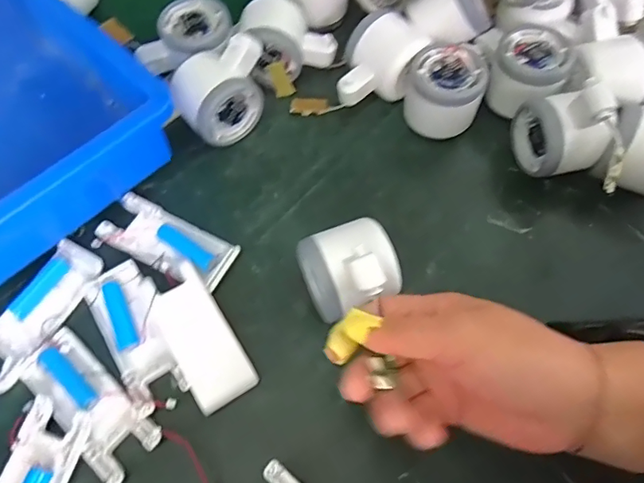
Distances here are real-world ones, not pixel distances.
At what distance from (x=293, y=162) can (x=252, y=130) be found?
0.046 meters

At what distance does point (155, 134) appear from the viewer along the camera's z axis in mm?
376

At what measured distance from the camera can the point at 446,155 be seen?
0.401m

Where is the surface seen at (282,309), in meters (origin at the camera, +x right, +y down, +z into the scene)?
(-0.028, 0.049, 0.351)

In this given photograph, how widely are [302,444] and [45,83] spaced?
37.7 centimetres

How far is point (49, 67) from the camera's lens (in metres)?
0.441

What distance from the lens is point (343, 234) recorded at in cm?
32.1

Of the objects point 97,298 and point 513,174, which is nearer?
point 97,298

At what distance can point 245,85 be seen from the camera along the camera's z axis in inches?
15.15

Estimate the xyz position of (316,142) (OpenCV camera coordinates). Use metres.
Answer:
(-0.005, -0.084, 0.417)

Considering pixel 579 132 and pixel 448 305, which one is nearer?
pixel 448 305

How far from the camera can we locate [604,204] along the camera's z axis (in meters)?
0.377

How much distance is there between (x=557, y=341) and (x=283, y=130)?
0.908ft

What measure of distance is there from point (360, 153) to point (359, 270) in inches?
5.94

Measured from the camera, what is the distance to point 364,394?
25.3cm

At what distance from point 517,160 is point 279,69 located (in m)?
0.211

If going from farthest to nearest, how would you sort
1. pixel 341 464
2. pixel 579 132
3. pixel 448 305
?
pixel 579 132
pixel 341 464
pixel 448 305

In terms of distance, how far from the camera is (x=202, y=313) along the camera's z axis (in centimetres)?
33.6

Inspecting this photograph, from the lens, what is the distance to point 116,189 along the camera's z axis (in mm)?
383

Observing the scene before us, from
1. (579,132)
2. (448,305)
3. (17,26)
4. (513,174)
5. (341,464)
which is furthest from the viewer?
(17,26)

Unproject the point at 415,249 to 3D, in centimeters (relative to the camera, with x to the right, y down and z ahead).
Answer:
(6.9, 0.6, 36.4)

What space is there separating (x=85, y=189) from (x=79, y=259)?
56 millimetres
